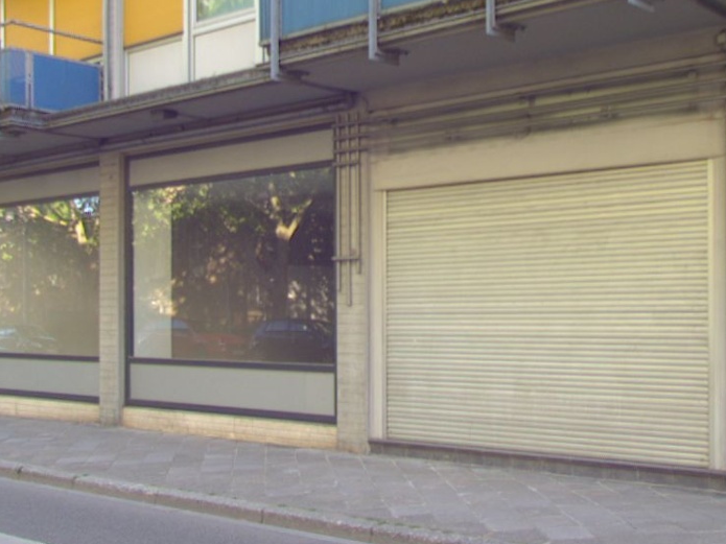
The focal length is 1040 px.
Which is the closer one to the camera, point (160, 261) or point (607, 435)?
point (607, 435)

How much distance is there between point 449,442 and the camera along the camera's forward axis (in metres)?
9.90

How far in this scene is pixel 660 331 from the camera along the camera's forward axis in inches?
339

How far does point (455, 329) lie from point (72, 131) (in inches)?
212

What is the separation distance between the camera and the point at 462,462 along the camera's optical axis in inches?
382

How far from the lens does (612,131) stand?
889cm

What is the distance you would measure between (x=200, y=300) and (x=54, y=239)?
3.32 meters

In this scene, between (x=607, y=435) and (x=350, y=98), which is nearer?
(x=607, y=435)

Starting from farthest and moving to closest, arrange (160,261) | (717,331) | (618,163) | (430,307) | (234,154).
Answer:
1. (160,261)
2. (234,154)
3. (430,307)
4. (618,163)
5. (717,331)

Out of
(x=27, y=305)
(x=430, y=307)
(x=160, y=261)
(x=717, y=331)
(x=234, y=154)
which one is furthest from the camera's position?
(x=27, y=305)

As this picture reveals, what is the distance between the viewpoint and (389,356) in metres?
10.3

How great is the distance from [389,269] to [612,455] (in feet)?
9.30

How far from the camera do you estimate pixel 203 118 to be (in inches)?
462

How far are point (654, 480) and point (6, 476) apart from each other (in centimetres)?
620

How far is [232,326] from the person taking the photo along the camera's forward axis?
19894mm

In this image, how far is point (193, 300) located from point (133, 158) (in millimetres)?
6517

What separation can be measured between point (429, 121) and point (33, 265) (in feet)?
29.0

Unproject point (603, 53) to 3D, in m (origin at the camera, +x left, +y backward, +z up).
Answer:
(-2.01, -8.88, 1.77)

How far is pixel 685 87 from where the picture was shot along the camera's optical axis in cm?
852

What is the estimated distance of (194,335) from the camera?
62.9ft

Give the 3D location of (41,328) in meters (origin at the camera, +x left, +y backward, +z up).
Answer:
(5.20, -16.59, -0.88)

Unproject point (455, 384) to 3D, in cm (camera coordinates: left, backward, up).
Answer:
(-87, -983, -103)

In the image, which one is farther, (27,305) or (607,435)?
(27,305)
